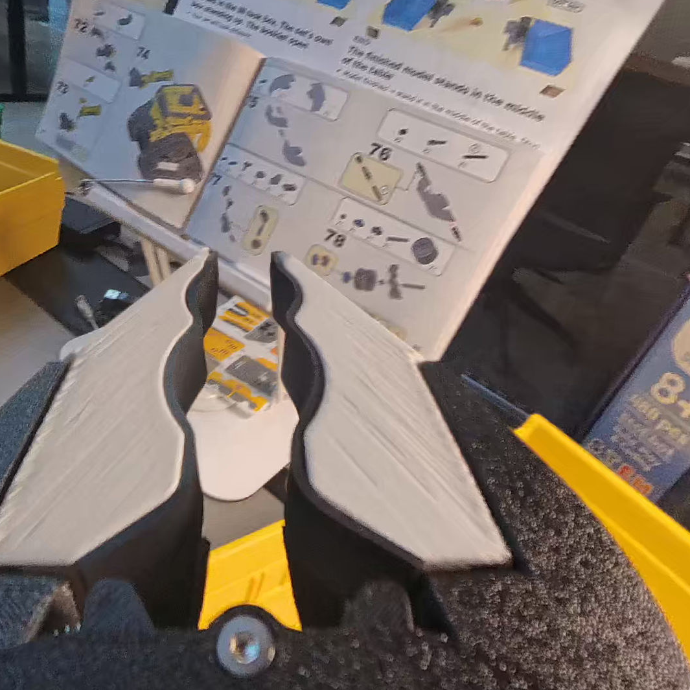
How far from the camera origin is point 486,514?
7.5 centimetres

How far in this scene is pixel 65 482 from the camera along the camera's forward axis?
68mm

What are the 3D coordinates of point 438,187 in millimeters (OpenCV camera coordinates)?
(48, -87, 291)

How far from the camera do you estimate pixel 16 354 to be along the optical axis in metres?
0.424

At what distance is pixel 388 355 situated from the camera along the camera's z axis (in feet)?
0.327

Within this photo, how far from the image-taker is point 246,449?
42.4 cm

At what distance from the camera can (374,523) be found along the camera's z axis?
0.071m

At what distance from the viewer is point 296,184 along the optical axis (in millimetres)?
313

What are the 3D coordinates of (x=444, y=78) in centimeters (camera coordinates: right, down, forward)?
(5.2, -14.9, 29.4)

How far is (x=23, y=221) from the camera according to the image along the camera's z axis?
49.1cm

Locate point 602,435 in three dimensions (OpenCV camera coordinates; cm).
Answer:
(18.2, 6.3, 43.1)

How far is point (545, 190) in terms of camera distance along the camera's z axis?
213.3 centimetres
